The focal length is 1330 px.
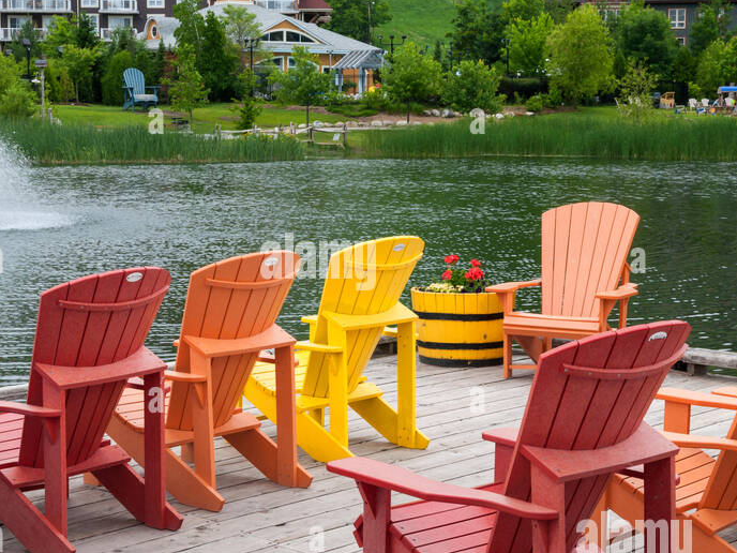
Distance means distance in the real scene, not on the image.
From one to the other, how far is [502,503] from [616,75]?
219ft

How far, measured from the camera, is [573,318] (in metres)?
8.77

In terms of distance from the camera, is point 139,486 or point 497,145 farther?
point 497,145

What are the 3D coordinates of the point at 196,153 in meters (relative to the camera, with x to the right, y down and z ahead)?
(-5.04, -3.59, 38.76)

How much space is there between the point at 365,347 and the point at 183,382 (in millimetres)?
1162

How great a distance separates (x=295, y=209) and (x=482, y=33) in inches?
1787

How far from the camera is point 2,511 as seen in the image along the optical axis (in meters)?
5.30

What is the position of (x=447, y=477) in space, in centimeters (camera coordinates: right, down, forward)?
(38, 97, 637)

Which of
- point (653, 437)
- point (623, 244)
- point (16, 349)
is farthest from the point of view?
point (16, 349)

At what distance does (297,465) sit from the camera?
6.23m

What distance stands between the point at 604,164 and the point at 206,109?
2297 centimetres

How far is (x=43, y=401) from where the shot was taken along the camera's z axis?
16.8ft

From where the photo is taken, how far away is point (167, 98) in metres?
60.5

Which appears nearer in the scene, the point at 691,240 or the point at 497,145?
the point at 691,240

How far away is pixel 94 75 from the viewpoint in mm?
61736

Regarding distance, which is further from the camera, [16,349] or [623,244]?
[16,349]

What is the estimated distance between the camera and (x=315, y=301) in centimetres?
1658

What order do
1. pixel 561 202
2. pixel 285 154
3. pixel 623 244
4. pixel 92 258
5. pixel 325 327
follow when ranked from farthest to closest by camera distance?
pixel 285 154 → pixel 561 202 → pixel 92 258 → pixel 623 244 → pixel 325 327

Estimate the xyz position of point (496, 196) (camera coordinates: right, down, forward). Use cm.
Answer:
(290, -181, 3033)

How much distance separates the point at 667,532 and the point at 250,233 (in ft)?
65.1

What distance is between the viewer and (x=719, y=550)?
477cm

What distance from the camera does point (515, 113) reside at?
62376 mm

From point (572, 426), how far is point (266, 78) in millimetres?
60490
